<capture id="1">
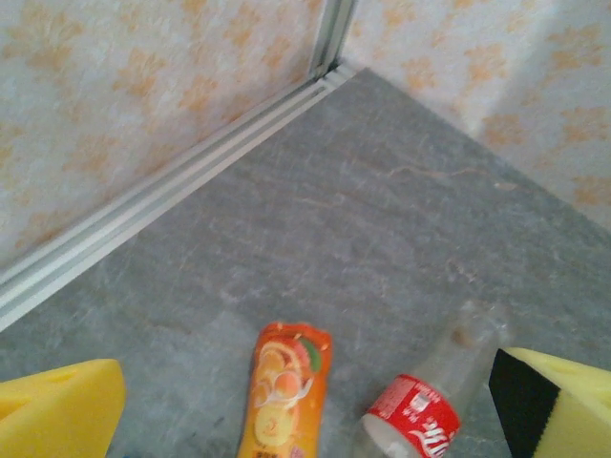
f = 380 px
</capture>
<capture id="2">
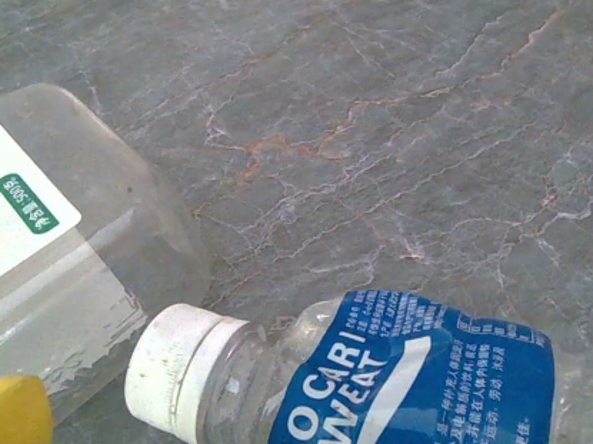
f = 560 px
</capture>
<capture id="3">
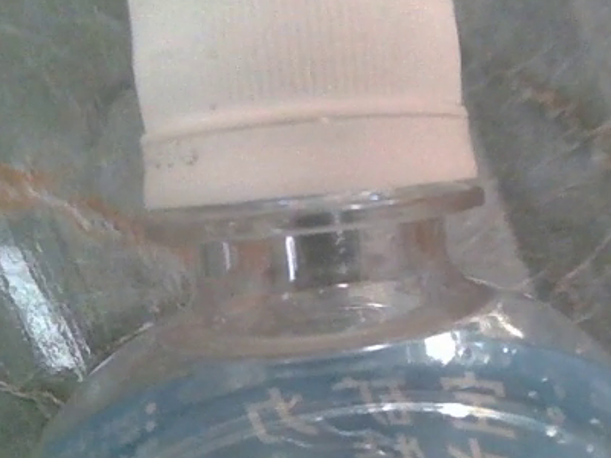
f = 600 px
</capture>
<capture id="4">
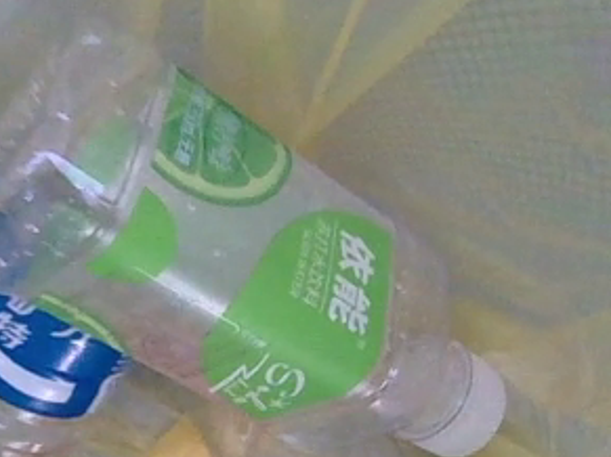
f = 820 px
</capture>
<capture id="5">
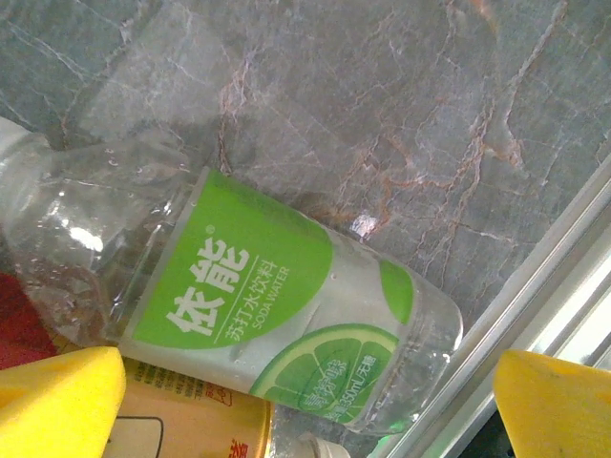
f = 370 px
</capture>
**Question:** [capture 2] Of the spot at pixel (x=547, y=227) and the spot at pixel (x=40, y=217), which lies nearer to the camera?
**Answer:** the spot at pixel (x=40, y=217)

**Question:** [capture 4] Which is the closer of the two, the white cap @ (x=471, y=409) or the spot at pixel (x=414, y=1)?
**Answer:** the spot at pixel (x=414, y=1)

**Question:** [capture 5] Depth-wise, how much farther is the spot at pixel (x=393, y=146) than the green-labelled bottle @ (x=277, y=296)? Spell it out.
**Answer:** fifty-eight millimetres

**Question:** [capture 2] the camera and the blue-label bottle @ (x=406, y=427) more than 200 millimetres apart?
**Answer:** no

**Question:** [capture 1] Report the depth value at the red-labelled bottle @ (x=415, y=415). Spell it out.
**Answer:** two hundred eighty-three millimetres

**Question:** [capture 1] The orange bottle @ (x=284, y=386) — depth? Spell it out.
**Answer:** two hundred seventy-four millimetres

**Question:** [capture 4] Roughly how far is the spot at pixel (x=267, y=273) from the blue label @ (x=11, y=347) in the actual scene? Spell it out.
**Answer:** ninety-three millimetres

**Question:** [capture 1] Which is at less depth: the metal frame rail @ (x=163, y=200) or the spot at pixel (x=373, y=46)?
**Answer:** the metal frame rail @ (x=163, y=200)

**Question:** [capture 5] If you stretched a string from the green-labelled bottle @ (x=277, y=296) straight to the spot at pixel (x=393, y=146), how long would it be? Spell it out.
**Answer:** ninety-one millimetres

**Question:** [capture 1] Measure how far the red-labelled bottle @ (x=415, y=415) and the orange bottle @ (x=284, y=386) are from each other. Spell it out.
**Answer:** one hundred two millimetres

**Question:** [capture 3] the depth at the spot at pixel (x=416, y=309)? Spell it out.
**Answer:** eighty millimetres

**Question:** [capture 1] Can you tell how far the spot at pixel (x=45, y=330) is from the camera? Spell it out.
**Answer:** three hundred fifteen millimetres

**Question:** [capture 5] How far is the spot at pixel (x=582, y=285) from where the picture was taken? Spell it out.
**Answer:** two hundred two millimetres

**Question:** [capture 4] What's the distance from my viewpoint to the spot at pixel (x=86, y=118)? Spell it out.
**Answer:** one hundred seventy-two millimetres

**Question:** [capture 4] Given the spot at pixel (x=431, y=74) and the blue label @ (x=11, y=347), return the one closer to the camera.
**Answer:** the spot at pixel (x=431, y=74)

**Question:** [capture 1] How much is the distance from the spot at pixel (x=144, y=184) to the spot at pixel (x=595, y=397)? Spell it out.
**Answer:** four hundred thirty-four millimetres

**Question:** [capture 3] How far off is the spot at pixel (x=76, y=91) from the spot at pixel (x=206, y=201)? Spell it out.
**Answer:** thirty-six millimetres

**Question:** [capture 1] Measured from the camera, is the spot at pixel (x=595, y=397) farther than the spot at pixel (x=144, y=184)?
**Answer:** no

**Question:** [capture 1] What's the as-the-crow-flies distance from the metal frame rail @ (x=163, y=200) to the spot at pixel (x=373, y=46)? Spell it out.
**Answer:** three hundred ninety-three millimetres

